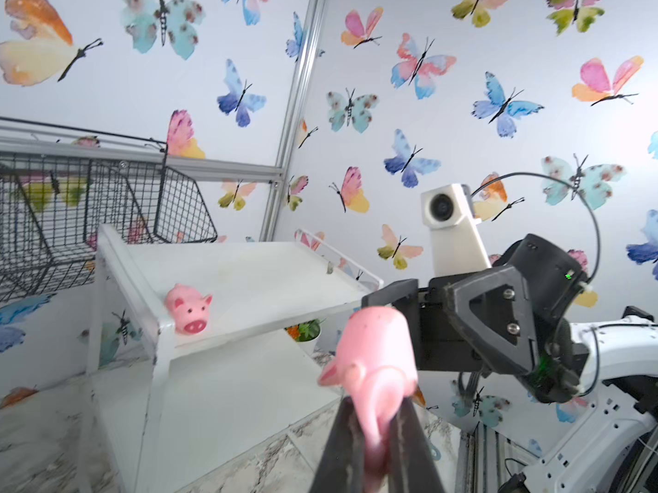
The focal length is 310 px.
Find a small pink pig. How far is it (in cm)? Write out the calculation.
Location: (185, 303)
Edge pixels: (180, 332), (191, 287)
Size in pixels = √((191 - 180)² + (332 - 287)²) = 46 px
Real size ≈ 3.8 cm
Depth = focal length · real size / size in pixels = 310 · 3.8 / 46 = 25.6 cm
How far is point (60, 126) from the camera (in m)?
0.406
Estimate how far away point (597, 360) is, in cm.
30.2
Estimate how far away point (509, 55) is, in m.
0.660
